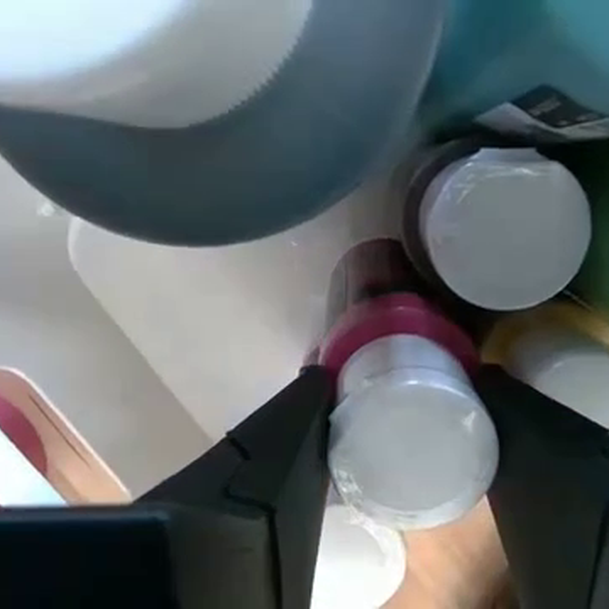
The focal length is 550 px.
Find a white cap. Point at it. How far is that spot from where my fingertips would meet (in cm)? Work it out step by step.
Where the fingertips would meet: pixel (415, 393), depth ≈ 10.9 cm
White cap: pixel (504, 205), depth ≈ 8.8 cm
Ahead = object depth - fingertip depth = 8.8 - 10.9 = -2.1 cm
Right of the fingertips ≈ 1.2 cm
Down from the fingertips ≈ -3.3 cm
Straight-line distance = √(ahead² + right² + down²) = √((-2.1)² + 1.2² + (-3.3)²) = 4.1 cm
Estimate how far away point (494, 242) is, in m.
0.090
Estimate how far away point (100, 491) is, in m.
0.219
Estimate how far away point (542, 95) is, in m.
0.069
